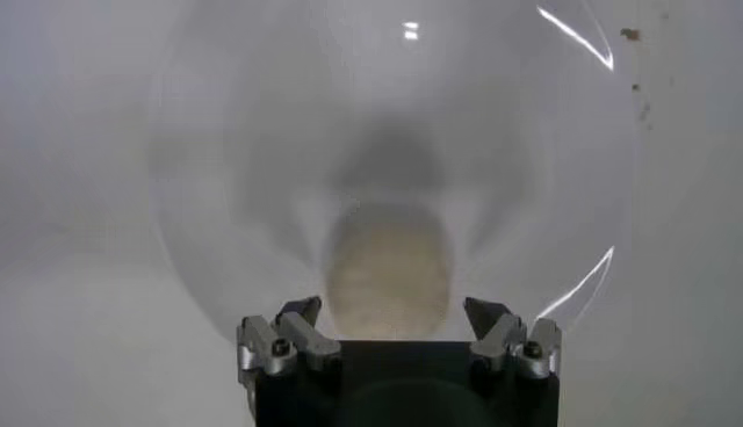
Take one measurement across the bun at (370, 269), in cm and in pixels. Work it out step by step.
True size ≈ 8.4 cm
Edge pixels: (327, 269), (449, 269)
Apparent size = 449 - 327 = 122 px
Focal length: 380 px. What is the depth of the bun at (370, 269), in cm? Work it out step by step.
Distance = focal length · true size / apparent size = 380 · 8.4 / 122 = 26.2 cm
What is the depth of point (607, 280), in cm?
27.6
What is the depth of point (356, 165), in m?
0.26
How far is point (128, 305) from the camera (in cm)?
24.9
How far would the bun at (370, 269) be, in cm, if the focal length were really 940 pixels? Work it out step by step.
Distance = focal length · true size / apparent size = 940 · 8.4 / 122 = 64.7 cm
